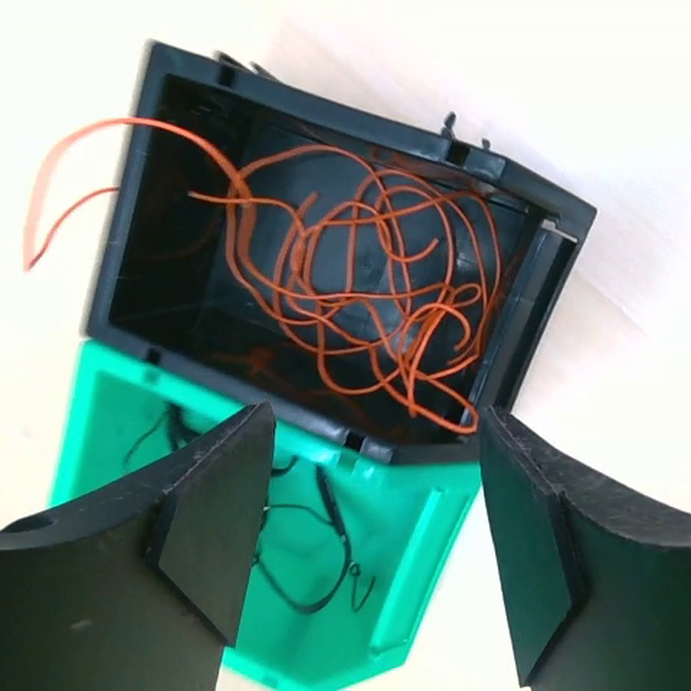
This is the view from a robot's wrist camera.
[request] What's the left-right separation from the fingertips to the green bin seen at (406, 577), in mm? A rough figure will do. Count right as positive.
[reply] 11
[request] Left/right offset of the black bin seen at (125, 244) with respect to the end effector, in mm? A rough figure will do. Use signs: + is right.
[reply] -106
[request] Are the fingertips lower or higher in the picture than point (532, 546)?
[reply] higher
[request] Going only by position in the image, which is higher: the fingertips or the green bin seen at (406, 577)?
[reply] the fingertips
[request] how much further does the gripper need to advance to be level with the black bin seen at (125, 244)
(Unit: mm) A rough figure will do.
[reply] 100
